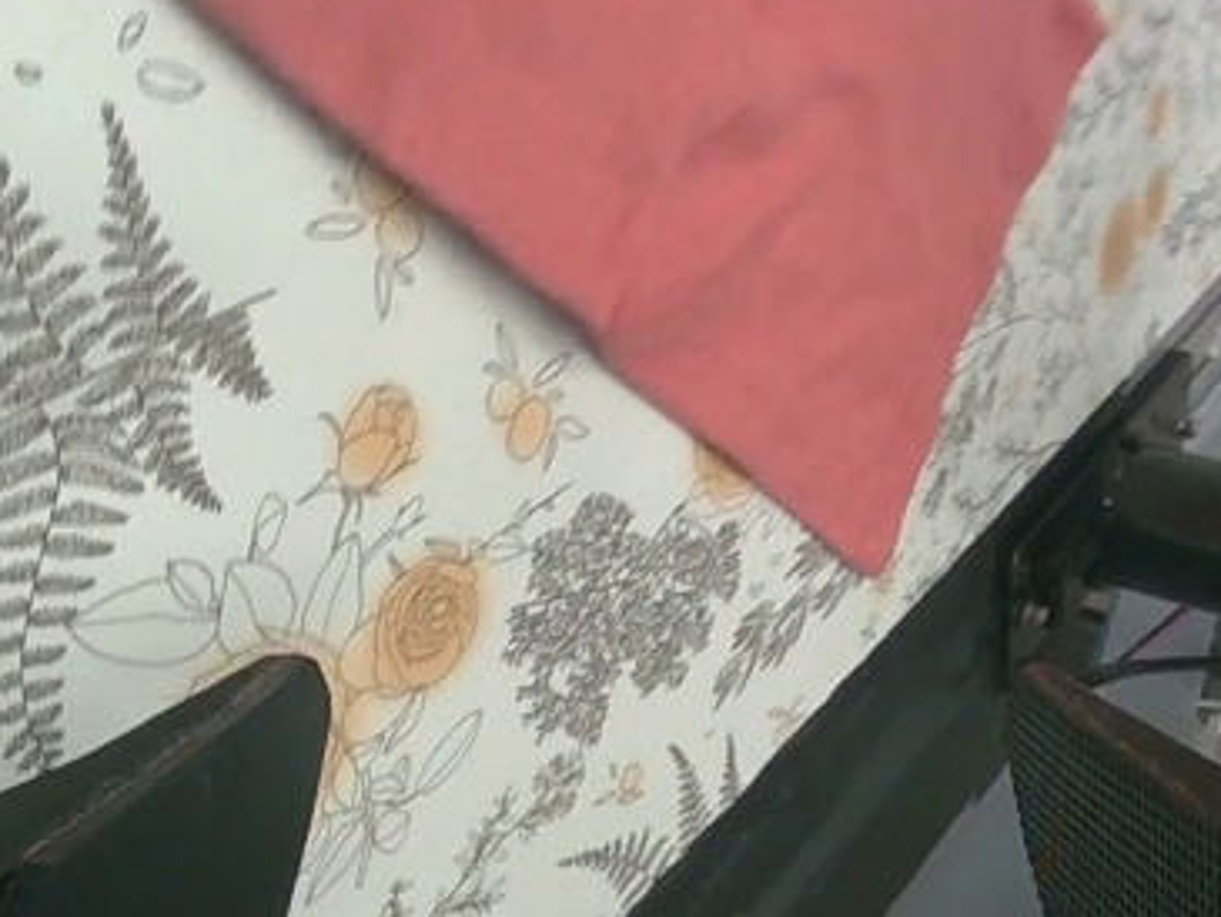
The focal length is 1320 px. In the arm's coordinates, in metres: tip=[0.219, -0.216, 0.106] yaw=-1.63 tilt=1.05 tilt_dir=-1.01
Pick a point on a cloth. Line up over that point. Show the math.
Cloth: pixel (704, 1)
Going straight down, the gripper lands at: (176, 533)
Gap right in the image ≈ 0.121 m
Gap up in the image ≈ 0.077 m
Image right, in the arm's axes = (cos(yaw), sin(yaw)) = (cos(-1.63), sin(-1.63)) = (-0.059, -0.998)
Image up, in the arm's axes = (-sin(yaw), cos(yaw)) = (0.998, -0.059)
Move = gap right × image right + gap up × image up = 0.121 × (-0.059, -0.998) + 0.077 × (0.998, -0.059) = (0.070, -0.125) m
New position = tip + move = (0.219, -0.216) + (0.070, -0.125) = (0.289, -0.341) m
Length of the move = √(0.070² + (-0.125)²) = 0.143 m
Lined up already (within 0.02 m)? 0.143 ≥ 0.02, so no
